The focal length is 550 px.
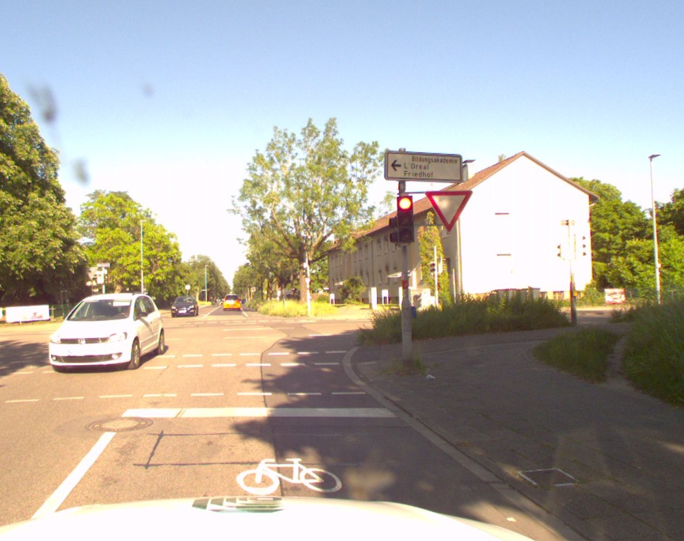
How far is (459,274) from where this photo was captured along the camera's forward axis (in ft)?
130

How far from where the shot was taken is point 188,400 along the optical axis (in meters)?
7.41

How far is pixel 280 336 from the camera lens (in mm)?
18233

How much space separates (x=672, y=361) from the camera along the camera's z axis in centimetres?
783

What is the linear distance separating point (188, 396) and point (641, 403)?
565 centimetres

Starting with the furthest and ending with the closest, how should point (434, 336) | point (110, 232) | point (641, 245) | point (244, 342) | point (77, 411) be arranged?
1. point (110, 232)
2. point (641, 245)
3. point (244, 342)
4. point (434, 336)
5. point (77, 411)

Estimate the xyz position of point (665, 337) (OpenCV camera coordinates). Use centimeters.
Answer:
(399, 87, 800)

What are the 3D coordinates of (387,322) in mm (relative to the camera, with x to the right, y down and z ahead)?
(1092, 1395, 15279)

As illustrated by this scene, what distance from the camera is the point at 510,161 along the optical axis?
40062 millimetres

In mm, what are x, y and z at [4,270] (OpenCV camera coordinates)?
(-18175, -23, 26535)

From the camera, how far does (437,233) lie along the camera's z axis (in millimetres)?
42458

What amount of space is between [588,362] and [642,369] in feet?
3.43

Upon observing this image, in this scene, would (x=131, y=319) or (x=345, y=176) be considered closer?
(x=131, y=319)

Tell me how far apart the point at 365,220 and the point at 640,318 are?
3422 cm

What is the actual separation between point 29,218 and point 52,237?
8.87ft

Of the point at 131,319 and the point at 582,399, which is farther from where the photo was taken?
the point at 131,319

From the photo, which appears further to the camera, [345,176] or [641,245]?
[641,245]

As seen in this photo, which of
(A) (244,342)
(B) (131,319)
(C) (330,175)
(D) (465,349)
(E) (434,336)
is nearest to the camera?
(B) (131,319)

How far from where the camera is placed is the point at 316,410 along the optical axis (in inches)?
276

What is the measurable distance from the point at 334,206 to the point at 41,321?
19139 millimetres

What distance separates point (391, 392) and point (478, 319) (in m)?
7.43

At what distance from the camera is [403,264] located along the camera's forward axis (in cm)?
4844

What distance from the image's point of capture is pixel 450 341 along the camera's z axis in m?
13.3
